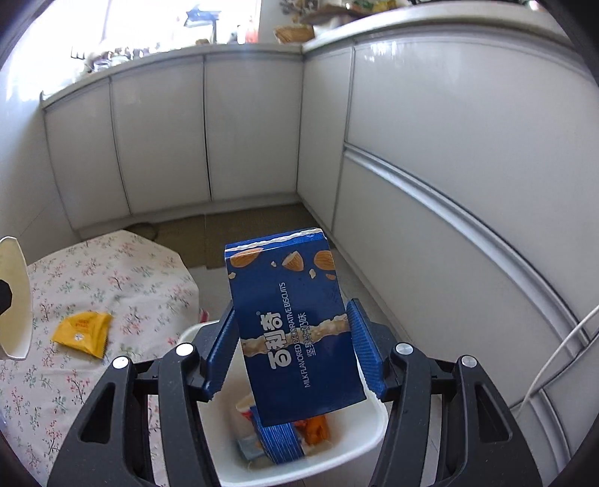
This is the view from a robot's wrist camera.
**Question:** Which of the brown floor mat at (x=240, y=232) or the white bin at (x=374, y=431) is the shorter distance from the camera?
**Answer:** Looks like the white bin.

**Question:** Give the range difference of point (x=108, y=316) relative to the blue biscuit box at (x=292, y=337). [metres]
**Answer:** Approximately 0.158 m.

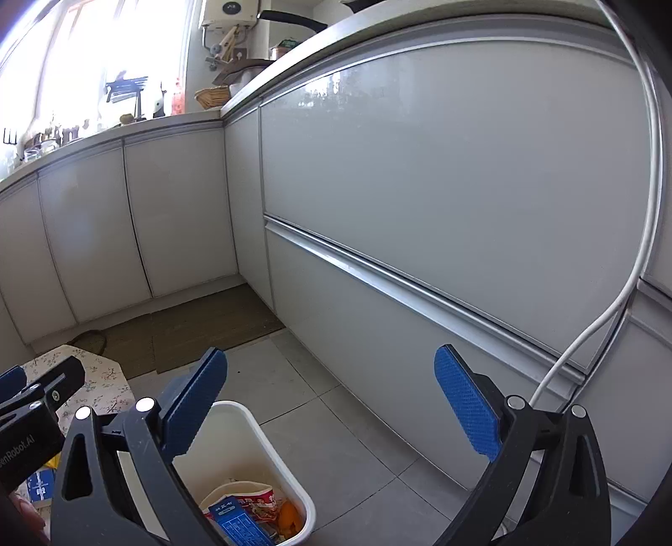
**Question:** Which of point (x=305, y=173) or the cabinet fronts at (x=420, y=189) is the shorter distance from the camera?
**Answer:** Looks like the cabinet fronts at (x=420, y=189).

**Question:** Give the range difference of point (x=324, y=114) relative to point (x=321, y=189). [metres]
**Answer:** Approximately -0.064 m.

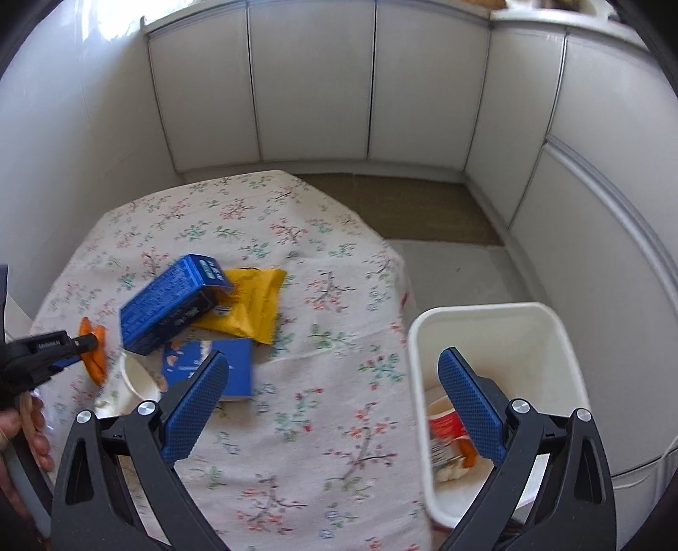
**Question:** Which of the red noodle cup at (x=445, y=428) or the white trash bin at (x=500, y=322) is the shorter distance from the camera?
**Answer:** Looks like the white trash bin.

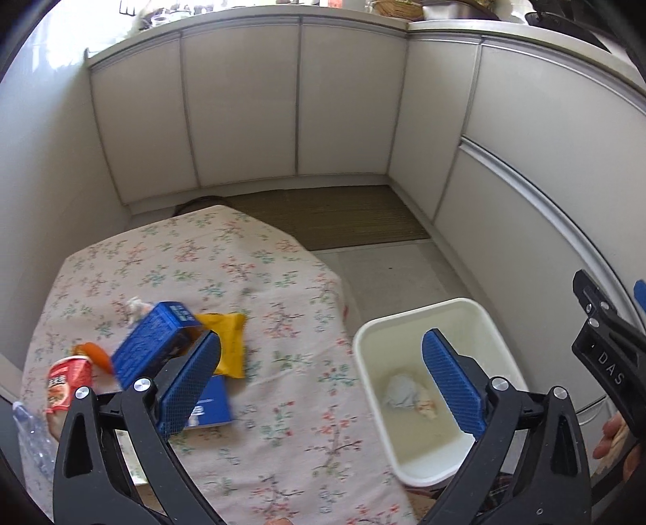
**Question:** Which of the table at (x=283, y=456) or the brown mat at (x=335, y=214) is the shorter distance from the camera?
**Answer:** Looks like the table.

